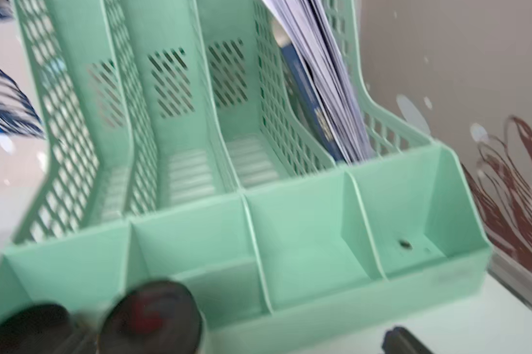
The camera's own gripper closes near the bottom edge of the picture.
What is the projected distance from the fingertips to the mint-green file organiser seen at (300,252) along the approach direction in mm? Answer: 153
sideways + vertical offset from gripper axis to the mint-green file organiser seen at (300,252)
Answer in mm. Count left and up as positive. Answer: -52, -103
